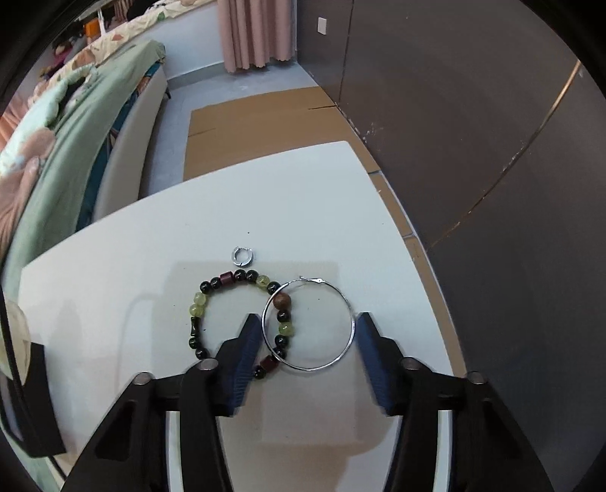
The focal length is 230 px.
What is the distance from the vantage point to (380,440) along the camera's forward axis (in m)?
0.097

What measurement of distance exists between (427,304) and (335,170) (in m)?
0.111

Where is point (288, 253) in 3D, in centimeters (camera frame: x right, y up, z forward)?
(-1.1, 0.5, 13.8)

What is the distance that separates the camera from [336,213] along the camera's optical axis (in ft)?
0.485

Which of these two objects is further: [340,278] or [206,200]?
[206,200]

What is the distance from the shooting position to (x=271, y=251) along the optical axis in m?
0.139

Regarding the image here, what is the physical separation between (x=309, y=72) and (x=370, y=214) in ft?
4.385

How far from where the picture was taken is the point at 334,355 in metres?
0.117

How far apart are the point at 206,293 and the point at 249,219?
54 mm

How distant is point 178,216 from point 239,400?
0.132 meters

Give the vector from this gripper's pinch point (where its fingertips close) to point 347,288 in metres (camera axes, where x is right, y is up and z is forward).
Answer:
(0.022, 0.021, 0.001)

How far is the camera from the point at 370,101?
24.76 inches

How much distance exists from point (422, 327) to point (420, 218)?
57.1 cm

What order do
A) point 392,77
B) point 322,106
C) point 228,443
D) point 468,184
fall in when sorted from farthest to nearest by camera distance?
point 322,106
point 392,77
point 468,184
point 228,443

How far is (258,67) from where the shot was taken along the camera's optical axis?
1.070 metres

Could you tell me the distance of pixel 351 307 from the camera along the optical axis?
126mm

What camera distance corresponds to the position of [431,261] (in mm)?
600

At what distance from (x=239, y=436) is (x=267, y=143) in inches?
33.99

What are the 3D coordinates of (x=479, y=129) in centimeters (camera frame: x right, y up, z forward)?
(33.6, 25.6, 30.5)

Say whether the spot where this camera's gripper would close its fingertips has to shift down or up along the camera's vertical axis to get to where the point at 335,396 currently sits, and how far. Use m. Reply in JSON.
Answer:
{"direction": "down", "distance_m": 0.036}

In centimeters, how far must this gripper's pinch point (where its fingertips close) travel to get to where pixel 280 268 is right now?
3.6

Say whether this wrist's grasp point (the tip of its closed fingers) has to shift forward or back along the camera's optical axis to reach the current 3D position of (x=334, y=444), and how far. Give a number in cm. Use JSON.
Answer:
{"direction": "back", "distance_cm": 3.1}

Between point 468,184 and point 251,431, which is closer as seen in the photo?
point 251,431

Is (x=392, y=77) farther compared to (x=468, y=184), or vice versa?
(x=392, y=77)

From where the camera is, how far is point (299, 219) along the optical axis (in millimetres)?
146

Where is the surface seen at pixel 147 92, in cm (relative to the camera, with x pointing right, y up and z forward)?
(-67.8, 71.6, 61.4)

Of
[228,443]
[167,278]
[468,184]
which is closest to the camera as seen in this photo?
[228,443]
